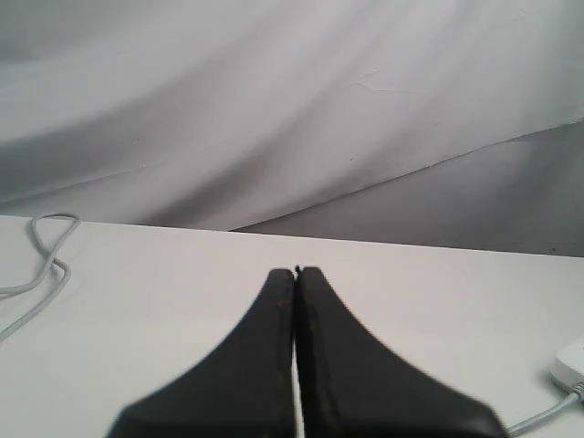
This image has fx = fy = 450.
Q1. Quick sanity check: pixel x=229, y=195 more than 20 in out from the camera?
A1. yes

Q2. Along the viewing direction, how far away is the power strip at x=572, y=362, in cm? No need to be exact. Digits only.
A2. 47

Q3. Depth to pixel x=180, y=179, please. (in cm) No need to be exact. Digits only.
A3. 107

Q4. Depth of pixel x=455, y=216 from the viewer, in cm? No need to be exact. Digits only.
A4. 117

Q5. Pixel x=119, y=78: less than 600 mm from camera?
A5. no

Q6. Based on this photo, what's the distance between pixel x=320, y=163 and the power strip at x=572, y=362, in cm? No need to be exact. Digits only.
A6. 70

